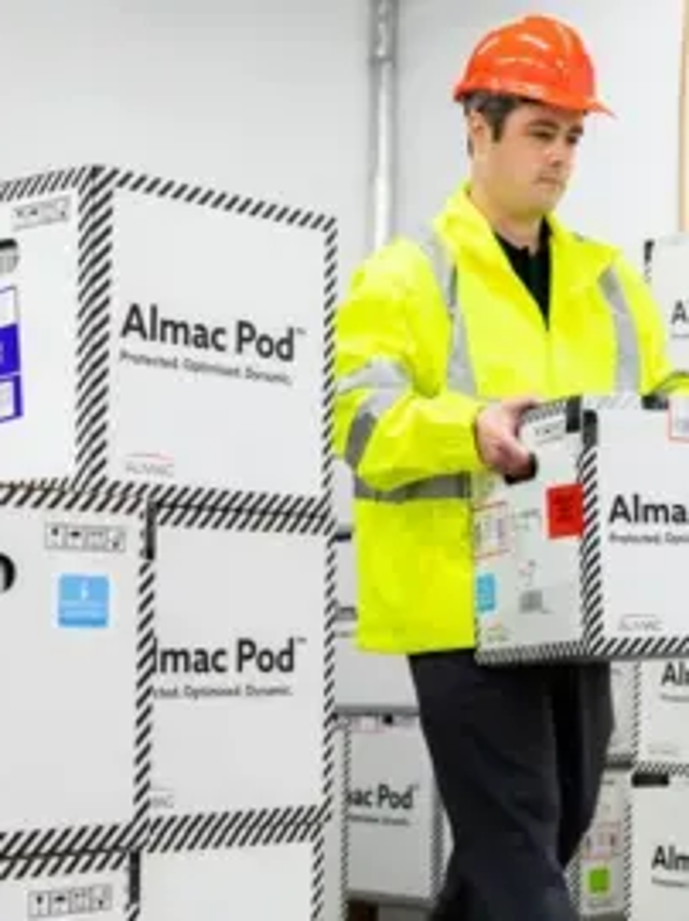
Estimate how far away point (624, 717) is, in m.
5.961
